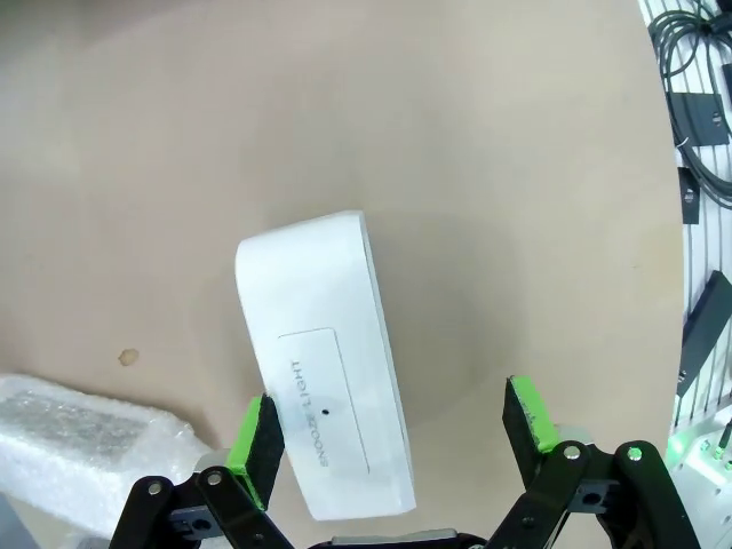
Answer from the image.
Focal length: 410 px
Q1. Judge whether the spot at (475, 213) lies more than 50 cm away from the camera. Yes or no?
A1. no

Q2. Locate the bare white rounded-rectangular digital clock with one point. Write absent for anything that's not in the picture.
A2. (326, 366)

